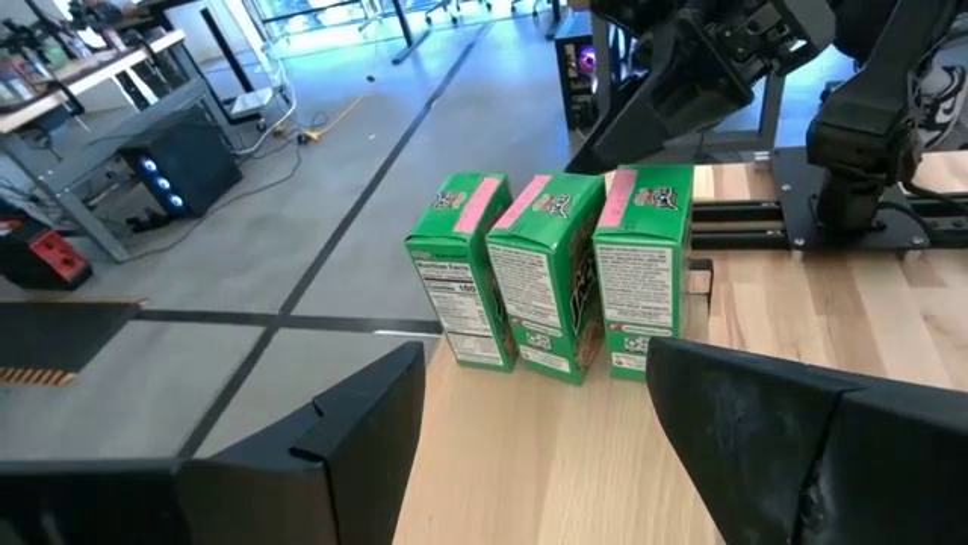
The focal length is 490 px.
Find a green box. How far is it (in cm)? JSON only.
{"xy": [445, 241], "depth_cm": 27.7}
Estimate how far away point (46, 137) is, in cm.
258.7
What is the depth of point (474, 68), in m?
3.831
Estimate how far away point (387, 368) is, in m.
0.090
